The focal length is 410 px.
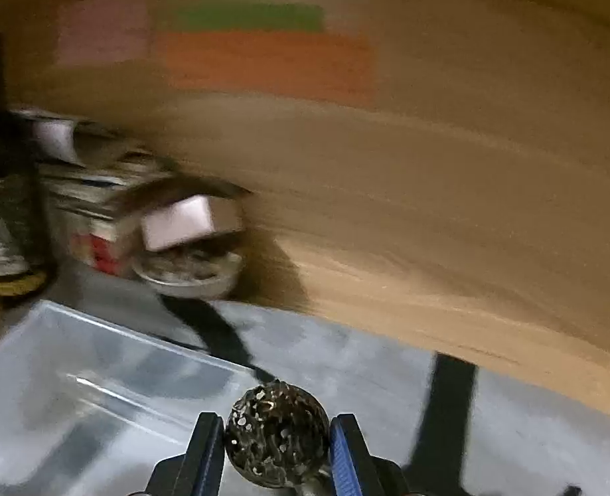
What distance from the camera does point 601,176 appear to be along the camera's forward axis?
289 mm

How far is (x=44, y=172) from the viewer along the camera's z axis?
0.33 meters

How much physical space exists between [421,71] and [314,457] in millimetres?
315

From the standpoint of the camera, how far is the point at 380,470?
0.08 metres

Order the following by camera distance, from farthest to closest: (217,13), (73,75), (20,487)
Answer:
(73,75) → (217,13) → (20,487)

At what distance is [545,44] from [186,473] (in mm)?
370

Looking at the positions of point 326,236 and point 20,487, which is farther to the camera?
point 326,236

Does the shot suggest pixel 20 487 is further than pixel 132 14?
No

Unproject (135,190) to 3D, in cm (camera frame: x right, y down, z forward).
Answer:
(-15.7, -5.8, 36.0)

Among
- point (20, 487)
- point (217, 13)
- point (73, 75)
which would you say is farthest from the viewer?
point (73, 75)

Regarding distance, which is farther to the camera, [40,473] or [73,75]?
[73,75]

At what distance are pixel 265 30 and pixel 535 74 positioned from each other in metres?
0.24

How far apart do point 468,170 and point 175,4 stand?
1.066ft

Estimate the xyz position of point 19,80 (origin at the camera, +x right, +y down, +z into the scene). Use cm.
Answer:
(-39.2, -26.5, 44.9)

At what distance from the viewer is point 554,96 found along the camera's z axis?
0.28m

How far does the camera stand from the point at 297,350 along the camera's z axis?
1.135 ft

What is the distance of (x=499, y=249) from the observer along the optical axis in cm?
35.2

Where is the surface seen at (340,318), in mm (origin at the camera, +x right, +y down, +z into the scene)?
(39, 75, 434)

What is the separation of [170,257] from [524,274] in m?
0.34

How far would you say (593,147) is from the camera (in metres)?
0.28

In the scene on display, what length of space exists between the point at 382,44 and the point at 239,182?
0.20m

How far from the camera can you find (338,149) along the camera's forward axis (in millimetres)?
371

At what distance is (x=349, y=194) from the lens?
15.13 inches
